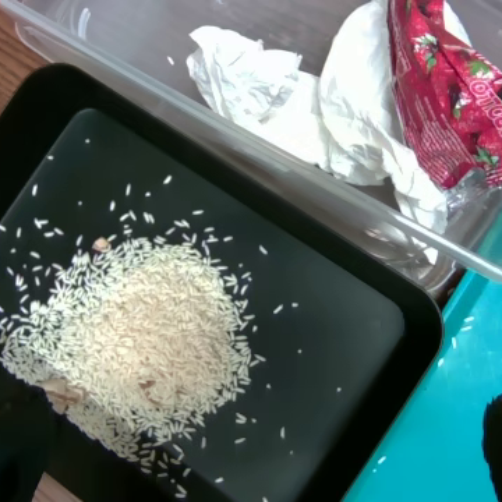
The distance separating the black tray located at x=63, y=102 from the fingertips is 26 centimetres.
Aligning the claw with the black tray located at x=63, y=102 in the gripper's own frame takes 13 centimetres to the left and 3 centimetres up.
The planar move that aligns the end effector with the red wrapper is 10 centimetres to the right and 3 centimetres up.
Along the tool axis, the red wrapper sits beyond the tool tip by 14 centimetres.
